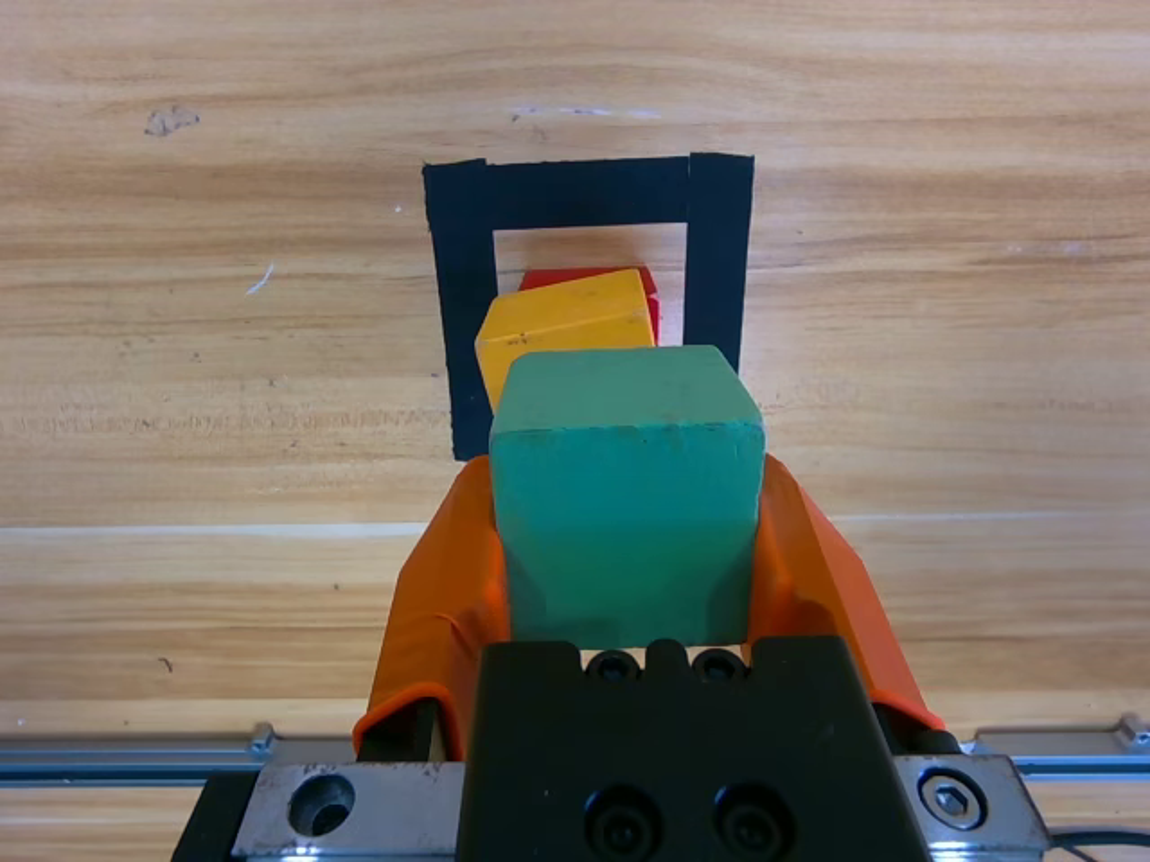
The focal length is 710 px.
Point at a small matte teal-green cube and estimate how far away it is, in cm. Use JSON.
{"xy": [629, 453], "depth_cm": 10.7}
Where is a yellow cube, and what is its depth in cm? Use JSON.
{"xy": [593, 313], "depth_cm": 16.5}
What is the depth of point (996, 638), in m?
0.295
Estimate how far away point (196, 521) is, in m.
0.276
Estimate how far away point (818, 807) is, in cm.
6.2
